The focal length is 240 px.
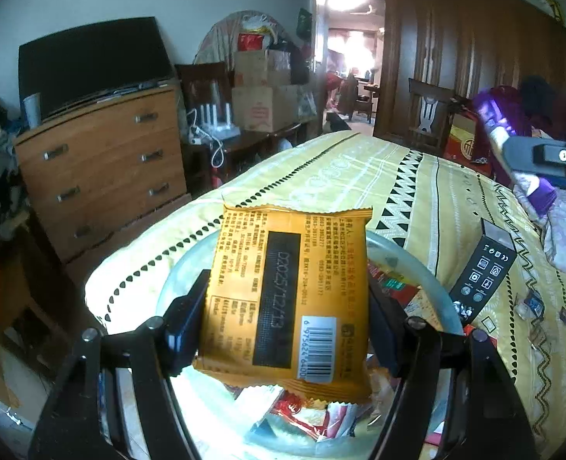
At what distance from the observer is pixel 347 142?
105.2cm

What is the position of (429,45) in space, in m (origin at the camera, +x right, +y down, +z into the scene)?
(1.201, -1.469, 1.208)

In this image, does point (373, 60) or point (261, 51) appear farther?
point (373, 60)

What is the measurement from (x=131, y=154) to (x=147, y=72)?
1.488 feet

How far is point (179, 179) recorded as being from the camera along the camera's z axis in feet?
3.584

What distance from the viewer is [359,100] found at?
360.6cm

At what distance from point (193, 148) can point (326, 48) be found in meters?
1.918

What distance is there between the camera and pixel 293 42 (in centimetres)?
184.2

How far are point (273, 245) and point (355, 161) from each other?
2.791ft

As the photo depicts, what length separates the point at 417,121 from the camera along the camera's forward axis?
1589 mm

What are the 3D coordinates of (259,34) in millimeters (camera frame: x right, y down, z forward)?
(-164, -1393, 1277)

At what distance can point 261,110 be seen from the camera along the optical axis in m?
1.417

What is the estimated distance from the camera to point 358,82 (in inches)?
136.53

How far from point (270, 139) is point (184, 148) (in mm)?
596

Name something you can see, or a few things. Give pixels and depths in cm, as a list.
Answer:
- bowl [421,272]: 28.8 cm
- varnished wooden dresser [103,164]: 72.0 cm
- matt orange plastic packet [289,300]: 9.1 cm
- soft yellow cloth bedspread [421,187]: 74.2 cm

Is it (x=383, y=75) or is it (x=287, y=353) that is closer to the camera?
(x=287, y=353)

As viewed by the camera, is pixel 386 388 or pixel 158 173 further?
pixel 158 173

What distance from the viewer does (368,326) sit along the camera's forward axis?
0.086 m
